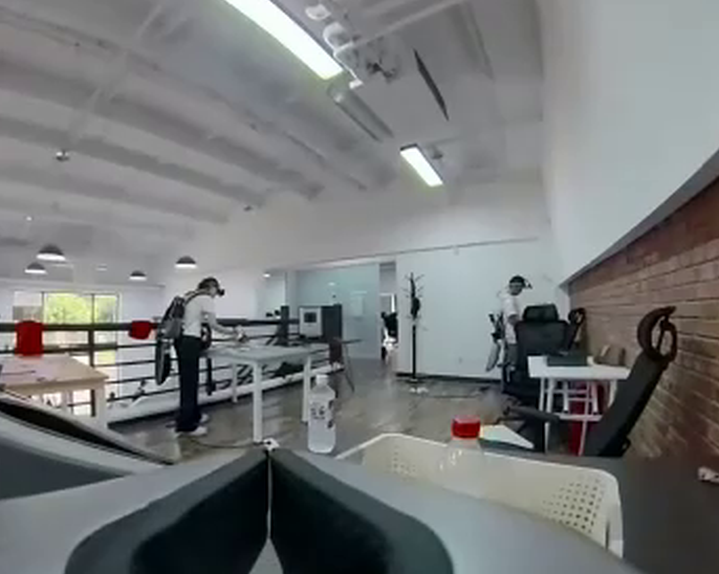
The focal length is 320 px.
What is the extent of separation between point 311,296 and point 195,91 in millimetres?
4106

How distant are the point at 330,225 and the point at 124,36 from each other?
4.593 meters

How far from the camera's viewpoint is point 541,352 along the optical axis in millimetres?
3012

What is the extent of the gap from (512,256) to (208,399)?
4.698m

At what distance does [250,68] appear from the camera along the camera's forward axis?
8.471 feet

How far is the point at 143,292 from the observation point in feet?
16.014

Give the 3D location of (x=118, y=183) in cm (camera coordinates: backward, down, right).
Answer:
(-430.5, -189.8, -408.6)

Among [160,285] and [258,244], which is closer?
[160,285]

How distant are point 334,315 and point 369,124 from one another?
2.798m

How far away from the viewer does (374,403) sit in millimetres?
3922

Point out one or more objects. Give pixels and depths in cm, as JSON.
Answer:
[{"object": "box", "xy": [518, 482], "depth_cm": 42.0}]

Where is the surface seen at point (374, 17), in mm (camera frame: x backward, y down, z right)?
(-1615, -1602, 179)

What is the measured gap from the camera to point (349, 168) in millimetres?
4963

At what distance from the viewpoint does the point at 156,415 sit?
2751 millimetres

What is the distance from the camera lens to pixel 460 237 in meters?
5.170

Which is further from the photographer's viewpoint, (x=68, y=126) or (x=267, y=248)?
(x=267, y=248)

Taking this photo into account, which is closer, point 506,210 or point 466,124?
point 466,124

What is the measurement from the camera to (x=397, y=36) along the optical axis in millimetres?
2263
